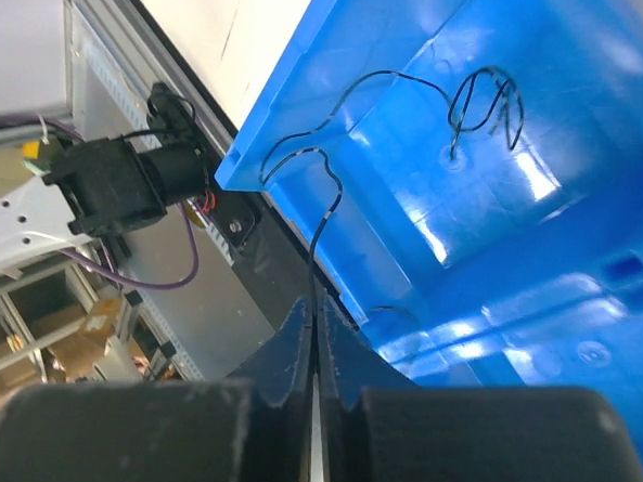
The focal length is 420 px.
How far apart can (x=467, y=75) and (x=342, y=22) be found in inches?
3.98

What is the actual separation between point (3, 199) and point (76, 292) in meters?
2.503

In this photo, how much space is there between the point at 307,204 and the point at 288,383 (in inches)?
10.12

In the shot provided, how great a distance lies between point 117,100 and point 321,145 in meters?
0.398

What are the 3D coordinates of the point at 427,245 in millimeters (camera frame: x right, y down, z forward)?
(78, 3, 313)

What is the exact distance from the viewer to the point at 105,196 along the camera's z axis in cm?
37.5

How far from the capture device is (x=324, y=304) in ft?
0.435

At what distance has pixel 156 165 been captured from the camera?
0.423m

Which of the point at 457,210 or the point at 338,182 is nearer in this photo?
the point at 457,210

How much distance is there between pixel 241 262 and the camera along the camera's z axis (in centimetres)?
50.4

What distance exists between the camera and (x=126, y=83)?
0.529 meters

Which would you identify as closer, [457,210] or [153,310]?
[457,210]

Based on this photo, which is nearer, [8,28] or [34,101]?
[8,28]

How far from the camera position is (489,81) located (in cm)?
23.9

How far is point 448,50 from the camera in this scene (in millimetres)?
248

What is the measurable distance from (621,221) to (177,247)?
1.875 ft

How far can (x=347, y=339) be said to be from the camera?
101mm

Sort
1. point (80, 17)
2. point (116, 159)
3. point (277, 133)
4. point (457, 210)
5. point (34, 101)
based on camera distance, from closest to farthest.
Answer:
point (277, 133), point (457, 210), point (116, 159), point (80, 17), point (34, 101)

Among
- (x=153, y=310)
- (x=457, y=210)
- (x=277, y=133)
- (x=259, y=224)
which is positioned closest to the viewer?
(x=277, y=133)

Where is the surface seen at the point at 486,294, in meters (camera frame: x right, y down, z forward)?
(0.072, 0.023, 0.183)

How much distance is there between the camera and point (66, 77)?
65.6 centimetres

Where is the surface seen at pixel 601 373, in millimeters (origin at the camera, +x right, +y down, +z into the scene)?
(175, 83, 261)

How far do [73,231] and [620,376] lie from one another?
0.424 metres
